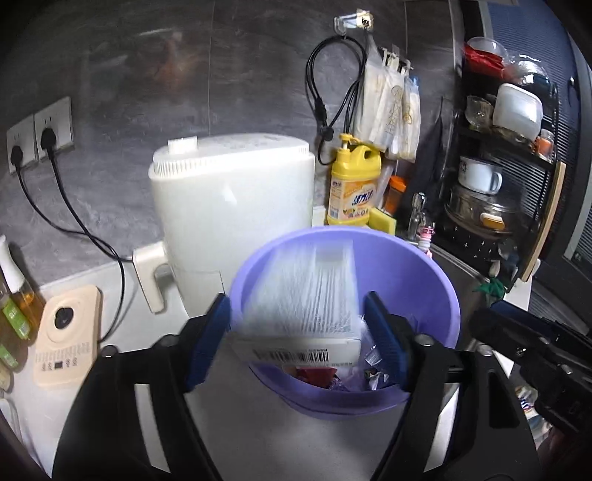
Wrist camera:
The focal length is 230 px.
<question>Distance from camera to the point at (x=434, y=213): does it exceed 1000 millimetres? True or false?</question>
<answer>False</answer>
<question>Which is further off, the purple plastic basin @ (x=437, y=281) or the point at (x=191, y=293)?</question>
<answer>point at (x=191, y=293)</answer>
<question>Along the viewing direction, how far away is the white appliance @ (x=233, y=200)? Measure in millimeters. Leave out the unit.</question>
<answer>206</answer>
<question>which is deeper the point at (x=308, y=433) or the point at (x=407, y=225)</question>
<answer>point at (x=407, y=225)</answer>
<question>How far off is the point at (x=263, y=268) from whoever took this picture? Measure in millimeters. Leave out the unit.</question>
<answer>213</answer>
